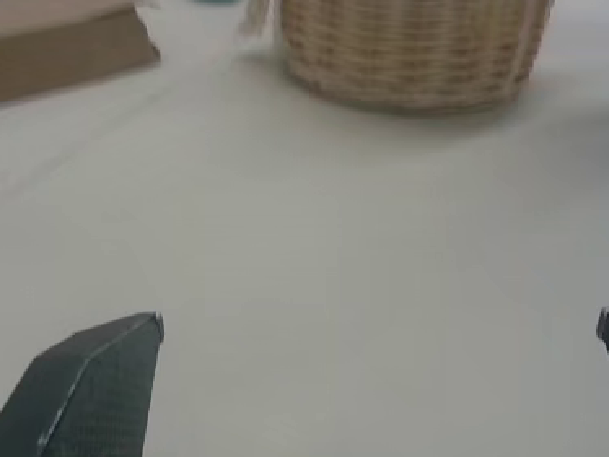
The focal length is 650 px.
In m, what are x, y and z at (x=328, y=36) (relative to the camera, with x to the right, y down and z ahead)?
(0.015, -0.123, 0.426)

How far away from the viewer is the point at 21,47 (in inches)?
16.83

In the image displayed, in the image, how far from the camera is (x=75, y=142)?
39.5 cm

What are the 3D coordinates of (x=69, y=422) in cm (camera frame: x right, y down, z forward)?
(-2.4, 2.0, 6.5)

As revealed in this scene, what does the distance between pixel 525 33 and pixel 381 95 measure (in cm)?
9.9

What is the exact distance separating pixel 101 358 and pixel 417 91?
14.67 inches

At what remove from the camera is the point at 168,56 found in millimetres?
502

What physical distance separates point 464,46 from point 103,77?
0.246m

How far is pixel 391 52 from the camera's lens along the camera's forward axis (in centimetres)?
41.2

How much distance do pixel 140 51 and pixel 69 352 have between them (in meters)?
0.427

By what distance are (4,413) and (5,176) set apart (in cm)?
32.8

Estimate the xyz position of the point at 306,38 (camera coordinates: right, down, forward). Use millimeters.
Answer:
(2, -126, 439)

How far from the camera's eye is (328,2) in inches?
16.41

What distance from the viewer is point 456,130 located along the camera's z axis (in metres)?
0.412

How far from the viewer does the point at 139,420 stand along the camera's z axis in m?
0.085

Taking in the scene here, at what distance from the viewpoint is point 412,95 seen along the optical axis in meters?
0.422

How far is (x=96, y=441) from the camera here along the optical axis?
2.80 inches
